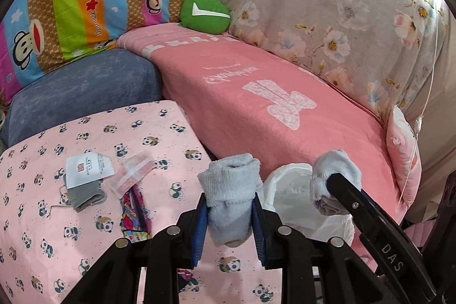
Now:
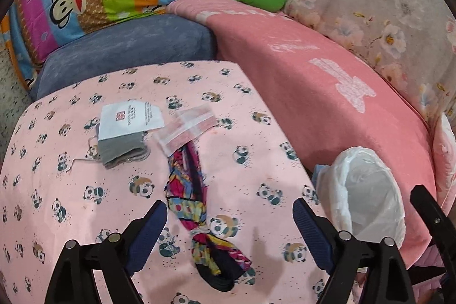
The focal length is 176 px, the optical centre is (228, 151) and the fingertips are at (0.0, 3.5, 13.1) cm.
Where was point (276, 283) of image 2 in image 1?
[218, 289]
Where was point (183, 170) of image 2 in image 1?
[131, 209]
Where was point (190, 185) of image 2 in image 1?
[137, 220]
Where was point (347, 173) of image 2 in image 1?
[274, 192]
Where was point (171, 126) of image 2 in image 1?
[119, 174]
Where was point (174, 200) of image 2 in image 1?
[127, 232]
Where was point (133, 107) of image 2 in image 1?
[89, 159]
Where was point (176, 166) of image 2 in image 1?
[126, 206]
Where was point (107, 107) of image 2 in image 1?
[69, 160]
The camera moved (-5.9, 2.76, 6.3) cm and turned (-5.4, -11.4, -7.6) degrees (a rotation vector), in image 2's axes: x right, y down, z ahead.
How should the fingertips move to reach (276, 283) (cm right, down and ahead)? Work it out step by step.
Same point in image 1: (218, 289)
Lens distortion: too large to triangulate
Depth ≈ 16.6 cm
Right of the camera ≈ 5.9 cm
Down from the camera ≈ 16.2 cm
Offset = (right, down, depth) - fingertips = (5.9, 16.2, 16.6) - (0.0, 3.5, 13.1) = (5.9, 12.7, 3.5) cm
Between the fingers? no
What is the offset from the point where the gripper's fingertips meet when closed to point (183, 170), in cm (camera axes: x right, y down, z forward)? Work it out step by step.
Same point in image 1: (131, 209)
Lens distortion: too large to triangulate
Depth ≈ 21.5 cm
Right of the camera = (x - centre x) · depth / focal length = (183 - 228) · 21.5 / 176 = -5.5 cm
Down from the camera = (y - centre y) · depth / focal length = (170 - 151) · 21.5 / 176 = 2.3 cm
Offset = (right, down, depth) - fingertips = (-5.5, 2.3, 21.5) - (0.0, 3.5, 13.1) = (-5.5, -1.2, 8.4) cm
Between the fingers? no
